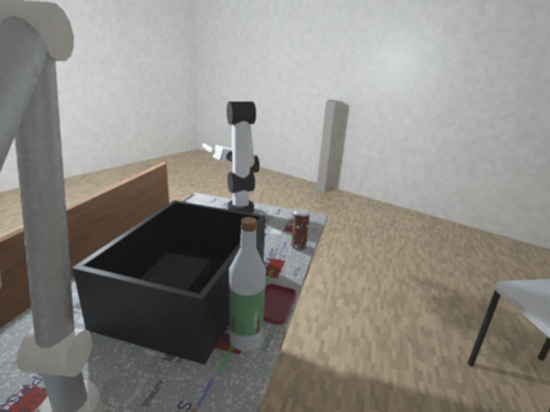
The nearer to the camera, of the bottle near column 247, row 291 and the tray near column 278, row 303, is the bottle.
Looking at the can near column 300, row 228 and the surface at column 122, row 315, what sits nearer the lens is the surface at column 122, row 315.
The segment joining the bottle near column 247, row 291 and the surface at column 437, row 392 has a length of 127.3cm.
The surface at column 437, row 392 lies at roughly 150.8cm from the camera.
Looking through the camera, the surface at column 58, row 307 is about 52.1cm away.
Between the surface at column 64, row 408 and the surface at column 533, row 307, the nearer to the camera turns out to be the surface at column 64, row 408.
